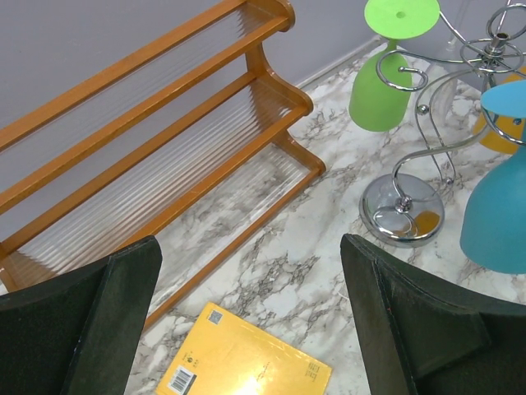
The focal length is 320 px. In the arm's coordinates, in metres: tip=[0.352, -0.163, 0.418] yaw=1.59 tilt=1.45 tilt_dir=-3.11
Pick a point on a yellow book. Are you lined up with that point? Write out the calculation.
Yellow book: pixel (227, 357)
Spot straight below the gripper: (280, 357)
Gap right in the picture ~ -0.079 m
Gap up in the picture ~ 0.002 m
Picture right, in the arm's axes = (cos(yaw), sin(yaw)) = (cos(1.59), sin(1.59)) = (-0.019, 1.000)
Picture up, in the arm's axes = (-sin(yaw), cos(yaw)) = (-1.000, -0.019)
Move = gap right * picture right + gap up * picture up = -0.079 * (-0.019, 1.000) + 0.002 * (-1.000, -0.019) = (0.000, -0.079) m
New position = tip + move = (0.352, -0.163) + (0.000, -0.079) = (0.352, -0.242) m
Distance to move = sqrt(0.000**2 + (-0.079)**2) = 0.079 m
Lined up (within 0.02 m)? 0.079 >= 0.02, so no
